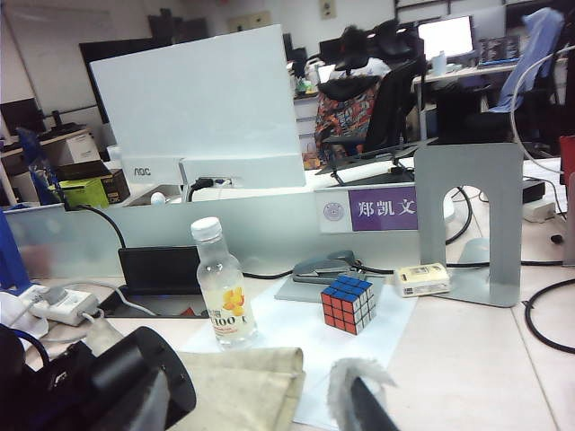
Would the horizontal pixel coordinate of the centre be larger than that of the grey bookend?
no

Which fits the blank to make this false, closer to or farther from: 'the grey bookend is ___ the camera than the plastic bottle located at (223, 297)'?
closer to

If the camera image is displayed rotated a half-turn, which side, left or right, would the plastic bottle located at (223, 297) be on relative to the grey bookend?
right

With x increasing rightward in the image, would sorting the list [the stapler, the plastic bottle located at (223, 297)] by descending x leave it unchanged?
yes

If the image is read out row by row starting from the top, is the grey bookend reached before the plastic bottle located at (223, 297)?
yes

